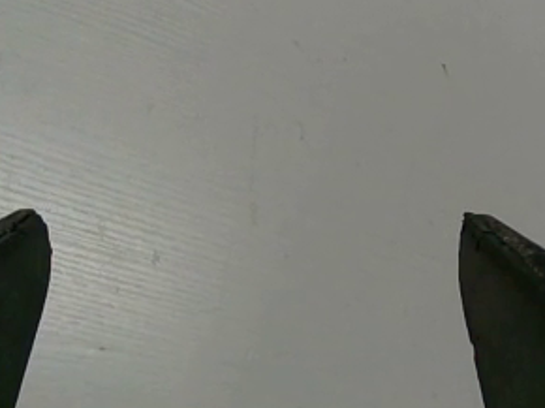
Q1. Pick the nearer of the spot at column 70, row 335 and the spot at column 314, row 301. Reply in plain English.
A1. Weighing the spot at column 70, row 335 against the spot at column 314, row 301 for camera distance, the nearer is the spot at column 70, row 335.

Q2. Pick the nearer of the spot at column 175, row 346 and the spot at column 513, row 217. Reply in plain English.
A2. Weighing the spot at column 175, row 346 against the spot at column 513, row 217 for camera distance, the nearer is the spot at column 175, row 346.

Q3. Pick the nearer of the spot at column 245, row 104 and the spot at column 94, row 277. Reply in plain English.
A3. Weighing the spot at column 245, row 104 against the spot at column 94, row 277 for camera distance, the nearer is the spot at column 94, row 277.

Q4. Estimate depth: the spot at column 138, row 21. Reply in plain English.
A4. From the viewpoint of this photo, the spot at column 138, row 21 is 399mm away.

Q5. How far does the spot at column 70, row 335 sit from the spot at column 314, row 301? Reply in plain English.
A5. In the real scene, the spot at column 314, row 301 and the spot at column 70, row 335 are separated by 141mm, point to point.

Q6. What is the direct line distance between the spot at column 175, row 346 and the spot at column 245, row 104? Reply in plain English.
A6. The segment joining the spot at column 175, row 346 and the spot at column 245, row 104 has a length of 141mm.

